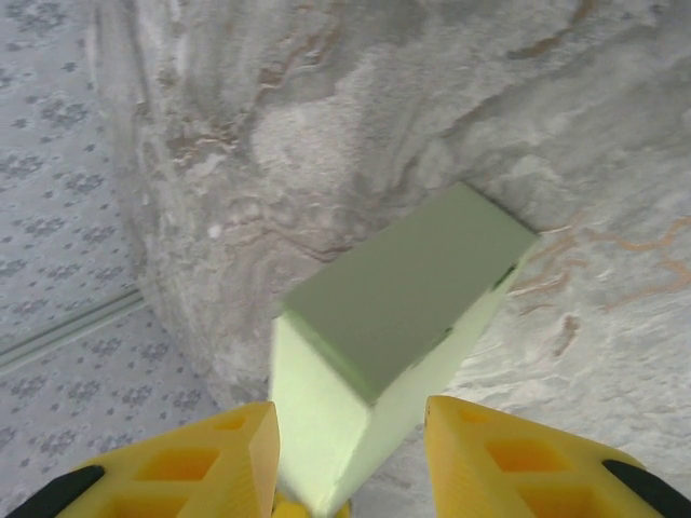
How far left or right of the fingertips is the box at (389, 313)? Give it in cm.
1.2 centimetres to the right.
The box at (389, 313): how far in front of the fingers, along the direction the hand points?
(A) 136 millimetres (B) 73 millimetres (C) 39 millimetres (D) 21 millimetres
C
